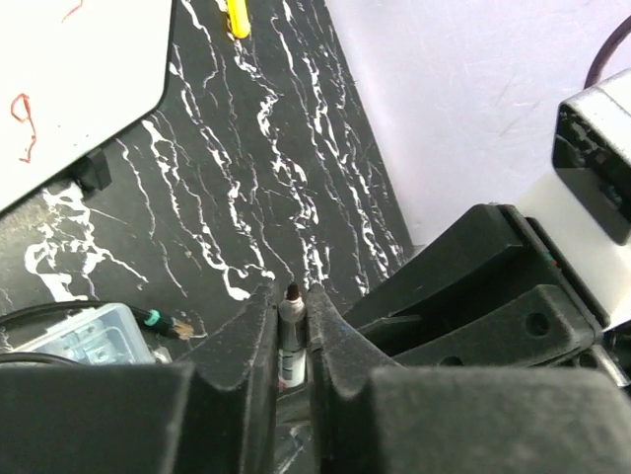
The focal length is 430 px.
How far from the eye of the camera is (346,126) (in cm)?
63.6

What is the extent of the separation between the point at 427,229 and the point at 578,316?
601mm

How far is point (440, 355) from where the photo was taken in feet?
0.51

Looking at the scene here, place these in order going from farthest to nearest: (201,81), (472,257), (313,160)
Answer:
(313,160), (201,81), (472,257)

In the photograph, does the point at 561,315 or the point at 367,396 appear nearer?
the point at 367,396

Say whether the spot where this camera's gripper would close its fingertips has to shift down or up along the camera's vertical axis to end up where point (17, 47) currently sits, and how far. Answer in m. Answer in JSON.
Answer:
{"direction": "up", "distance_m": 0.113}

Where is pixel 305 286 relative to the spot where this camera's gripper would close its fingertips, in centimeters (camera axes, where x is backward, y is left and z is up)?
(-34.8, 0.4, -3.9)

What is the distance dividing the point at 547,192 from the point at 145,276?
29.7 centimetres

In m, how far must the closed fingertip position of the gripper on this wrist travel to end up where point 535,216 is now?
0.10

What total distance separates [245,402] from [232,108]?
0.44 m

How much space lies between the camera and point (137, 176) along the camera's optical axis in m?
0.36

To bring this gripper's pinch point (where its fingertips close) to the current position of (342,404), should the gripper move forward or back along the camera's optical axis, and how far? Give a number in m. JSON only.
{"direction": "back", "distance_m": 0.104}

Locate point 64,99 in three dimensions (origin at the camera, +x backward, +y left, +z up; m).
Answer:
(-0.254, 0.154, 0.084)

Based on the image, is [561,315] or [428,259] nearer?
[561,315]

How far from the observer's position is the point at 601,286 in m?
0.15

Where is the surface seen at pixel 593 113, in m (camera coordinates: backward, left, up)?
(-0.130, -0.083, 0.037)

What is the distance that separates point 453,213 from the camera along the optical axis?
0.70 m

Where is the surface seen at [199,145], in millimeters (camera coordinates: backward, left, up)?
(-418, 115, 90)

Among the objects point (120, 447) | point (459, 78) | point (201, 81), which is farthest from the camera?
point (459, 78)

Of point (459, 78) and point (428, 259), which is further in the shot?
point (459, 78)

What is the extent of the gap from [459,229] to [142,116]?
288 millimetres

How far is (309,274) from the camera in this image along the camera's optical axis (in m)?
0.51

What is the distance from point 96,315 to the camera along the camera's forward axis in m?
0.27

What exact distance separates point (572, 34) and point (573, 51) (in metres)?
0.02

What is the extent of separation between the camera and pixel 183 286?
0.37 m

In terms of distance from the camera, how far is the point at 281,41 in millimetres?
554

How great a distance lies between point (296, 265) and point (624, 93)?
38.8 centimetres
